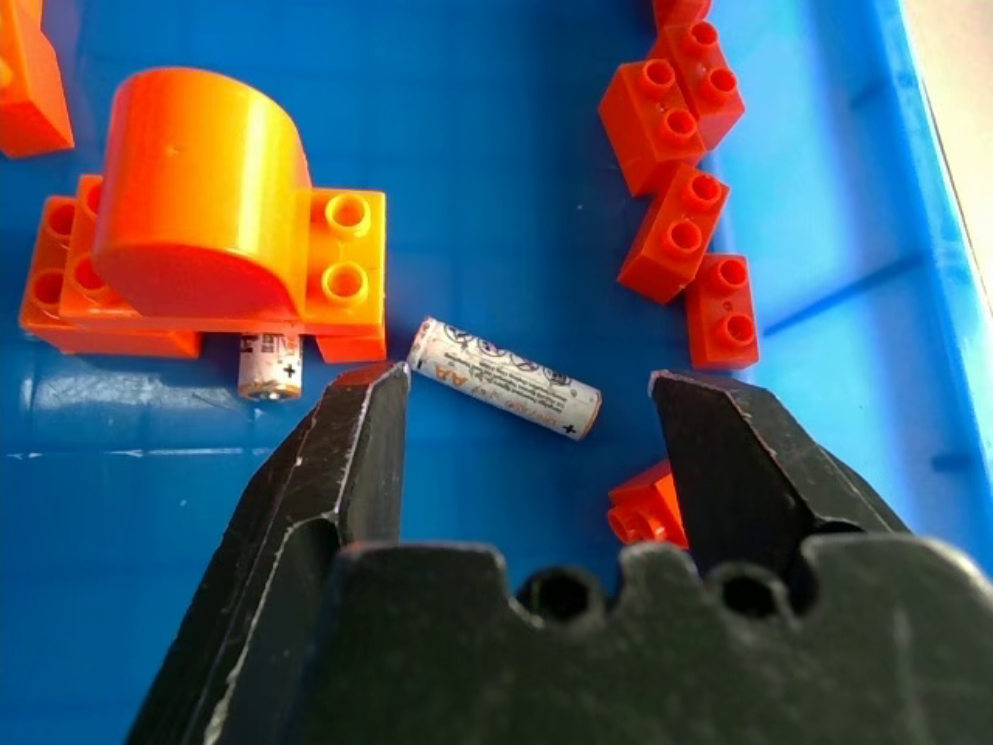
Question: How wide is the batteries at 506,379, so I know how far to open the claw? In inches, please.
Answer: Approximately 0.5 in.

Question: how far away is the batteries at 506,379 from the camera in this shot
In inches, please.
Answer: Somewhere near 5.8 in.

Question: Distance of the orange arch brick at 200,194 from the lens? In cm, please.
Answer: The orange arch brick at 200,194 sits about 9.6 cm away.

